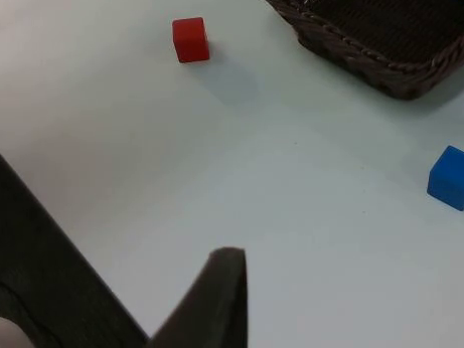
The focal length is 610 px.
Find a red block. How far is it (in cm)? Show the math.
Pixel: (188, 31)
Edges: (188, 19), (193, 60)
Span in the image = √((193 − 188)² + (60 − 19)²) = 41 px
True span ≈ 3.9 cm
Depth = focal length × true span / span in the image = 610 × 3.9 / 41 = 58.0 cm
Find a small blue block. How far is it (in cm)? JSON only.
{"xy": [457, 172], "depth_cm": 44.2}
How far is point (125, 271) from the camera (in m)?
0.450
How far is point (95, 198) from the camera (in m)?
0.494
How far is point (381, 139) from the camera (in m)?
0.512
